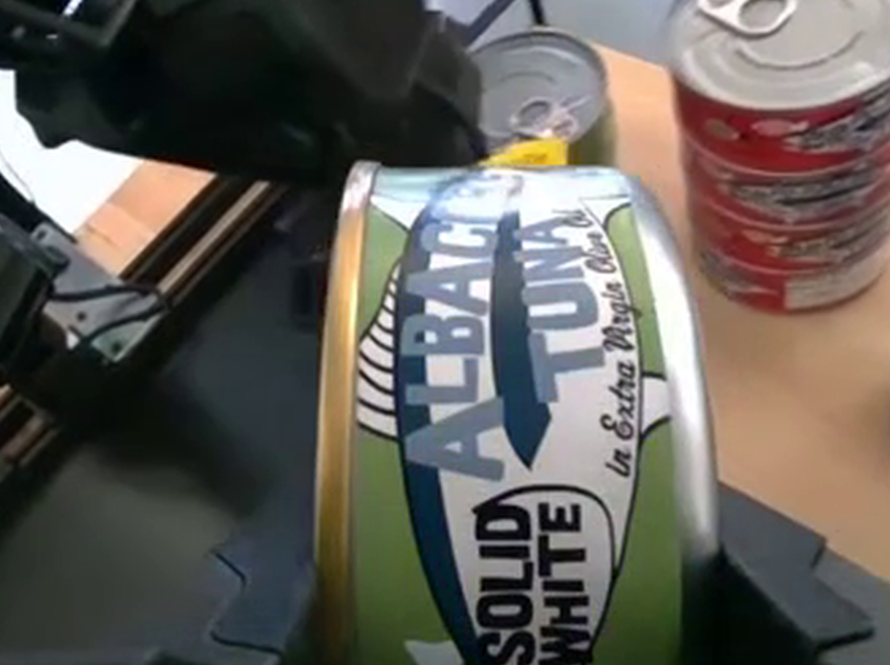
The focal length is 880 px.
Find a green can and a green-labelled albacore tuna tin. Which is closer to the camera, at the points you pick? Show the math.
Green can: pixel (545, 71), depth ≈ 40.3 cm
Green-labelled albacore tuna tin: pixel (515, 412), depth ≈ 7.9 cm
Depths: 7.9 < 40.3
Closer to the camera: green-labelled albacore tuna tin
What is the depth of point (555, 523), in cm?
7.6
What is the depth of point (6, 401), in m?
0.69
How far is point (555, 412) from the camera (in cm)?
7.9
